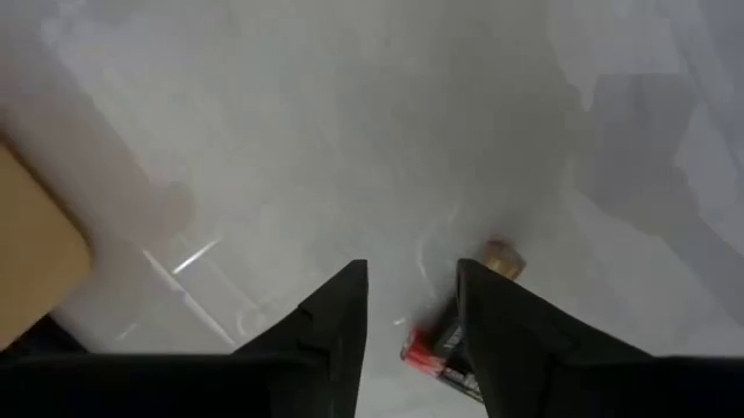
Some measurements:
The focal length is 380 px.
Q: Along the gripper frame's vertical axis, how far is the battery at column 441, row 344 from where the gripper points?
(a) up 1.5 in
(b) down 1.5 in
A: b
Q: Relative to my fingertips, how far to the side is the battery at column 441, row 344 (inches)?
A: right 0.6 in
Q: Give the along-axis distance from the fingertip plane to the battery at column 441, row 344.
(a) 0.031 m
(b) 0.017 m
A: b
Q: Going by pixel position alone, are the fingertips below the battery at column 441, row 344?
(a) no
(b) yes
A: a
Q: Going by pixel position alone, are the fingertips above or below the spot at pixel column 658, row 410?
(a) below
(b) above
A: b
